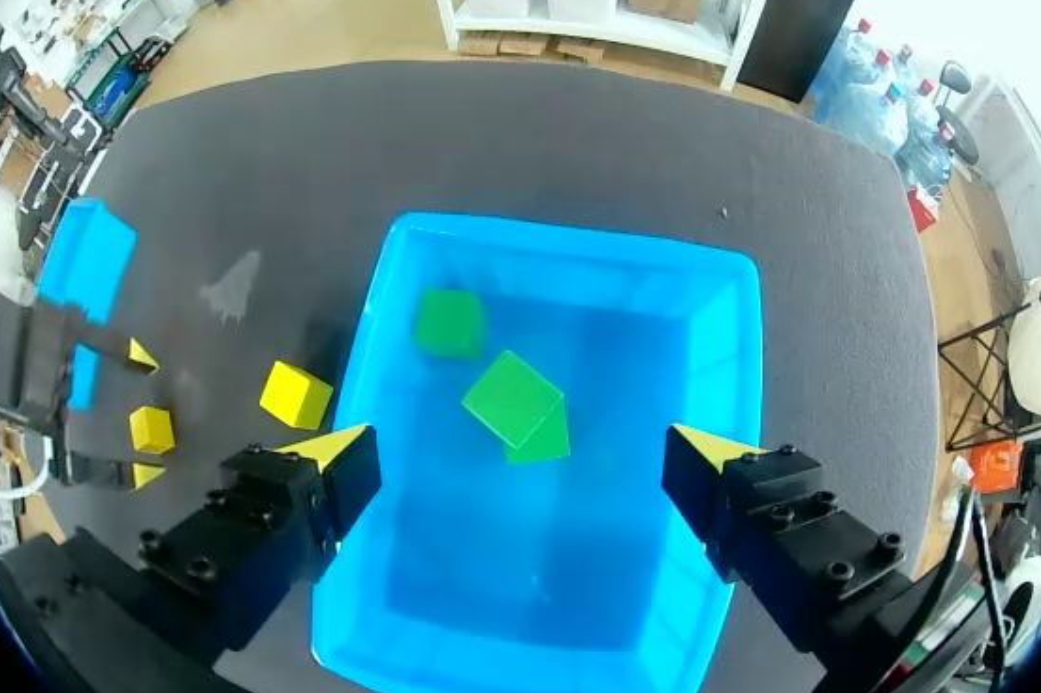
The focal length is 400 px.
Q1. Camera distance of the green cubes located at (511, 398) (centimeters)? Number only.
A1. 14.9

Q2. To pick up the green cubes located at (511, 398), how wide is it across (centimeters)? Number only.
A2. 3.0

